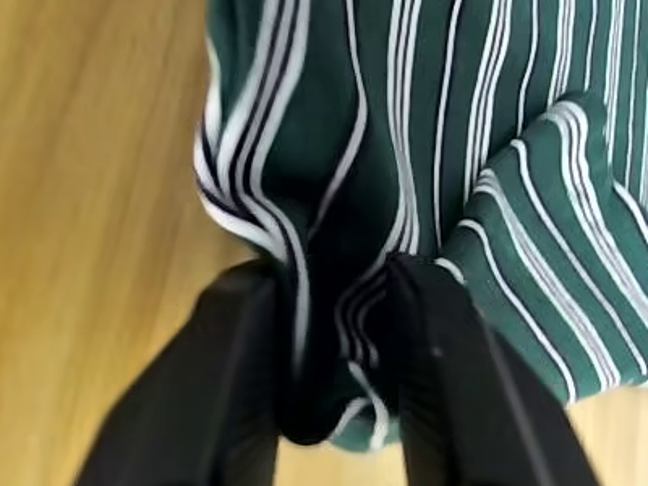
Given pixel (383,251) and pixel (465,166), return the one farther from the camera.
pixel (465,166)
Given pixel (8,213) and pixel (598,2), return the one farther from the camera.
pixel (598,2)
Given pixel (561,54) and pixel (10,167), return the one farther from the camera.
pixel (561,54)
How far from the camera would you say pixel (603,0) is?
202 millimetres
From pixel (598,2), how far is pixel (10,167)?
215 millimetres
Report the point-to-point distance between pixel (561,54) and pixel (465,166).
69 millimetres
